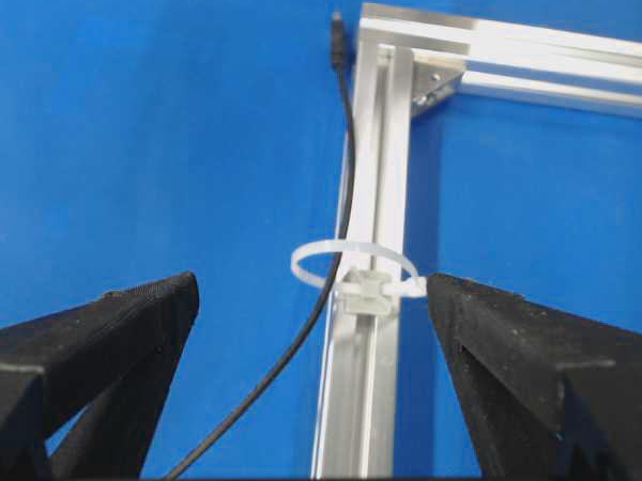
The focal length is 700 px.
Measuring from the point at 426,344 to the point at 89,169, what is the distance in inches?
7.25

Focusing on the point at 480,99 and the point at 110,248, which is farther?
the point at 480,99

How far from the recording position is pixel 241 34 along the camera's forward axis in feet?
1.289

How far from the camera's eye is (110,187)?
339mm

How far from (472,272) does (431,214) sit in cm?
3.6

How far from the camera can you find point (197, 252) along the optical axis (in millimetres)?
328

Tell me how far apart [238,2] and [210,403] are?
0.767ft

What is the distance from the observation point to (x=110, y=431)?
12.2 cm

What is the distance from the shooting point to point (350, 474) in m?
0.267

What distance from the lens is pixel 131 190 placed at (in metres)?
0.340

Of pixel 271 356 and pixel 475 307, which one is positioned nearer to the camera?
pixel 475 307

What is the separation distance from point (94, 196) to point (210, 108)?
77 mm

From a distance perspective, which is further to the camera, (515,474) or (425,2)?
(425,2)

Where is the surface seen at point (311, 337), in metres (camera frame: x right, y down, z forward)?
(-0.004, 0.044, 0.314)

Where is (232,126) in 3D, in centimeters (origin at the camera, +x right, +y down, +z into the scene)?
(-4.6, -5.9, 36.3)

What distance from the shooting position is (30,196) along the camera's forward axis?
33.3 cm

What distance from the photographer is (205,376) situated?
301mm

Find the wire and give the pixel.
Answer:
(305, 328)
